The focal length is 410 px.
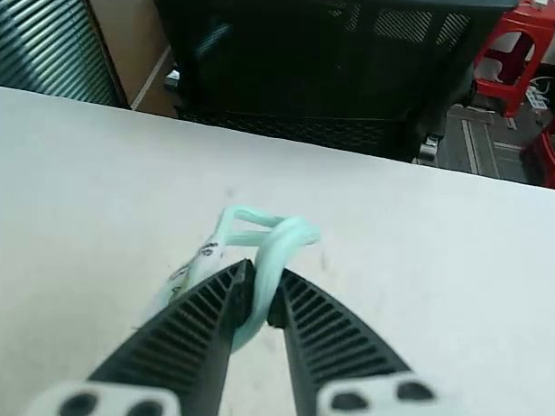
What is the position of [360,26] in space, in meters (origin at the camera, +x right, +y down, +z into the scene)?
(0.101, -0.222, 0.495)

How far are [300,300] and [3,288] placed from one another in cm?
36.9

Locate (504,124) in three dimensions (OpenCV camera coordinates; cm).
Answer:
(96.1, -35.1, 170.7)

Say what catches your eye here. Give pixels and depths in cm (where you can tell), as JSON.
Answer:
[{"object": "red stool", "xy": [520, 42], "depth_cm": 164.0}, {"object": "black mesh chair", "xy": [347, 61]}, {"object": "teal strap", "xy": [272, 241], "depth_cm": 14.4}, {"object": "white label", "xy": [190, 263]}]

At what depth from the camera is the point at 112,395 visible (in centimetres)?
7.6

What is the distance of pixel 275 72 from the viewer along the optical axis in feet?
2.051

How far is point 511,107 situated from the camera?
5.675ft

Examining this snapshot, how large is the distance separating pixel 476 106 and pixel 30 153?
1783 millimetres

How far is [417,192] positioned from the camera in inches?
18.87

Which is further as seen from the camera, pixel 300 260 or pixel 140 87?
pixel 140 87

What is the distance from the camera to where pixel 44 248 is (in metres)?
0.409

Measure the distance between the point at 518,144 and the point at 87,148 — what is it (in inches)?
65.26

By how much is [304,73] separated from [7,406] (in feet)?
1.710

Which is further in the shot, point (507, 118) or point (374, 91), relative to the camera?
point (507, 118)

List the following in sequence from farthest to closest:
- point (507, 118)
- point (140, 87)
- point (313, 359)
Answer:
point (507, 118) → point (140, 87) → point (313, 359)

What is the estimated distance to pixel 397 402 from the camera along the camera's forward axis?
7.3 cm

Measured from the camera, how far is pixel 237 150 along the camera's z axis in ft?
1.687

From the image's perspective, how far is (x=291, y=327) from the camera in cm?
10.8
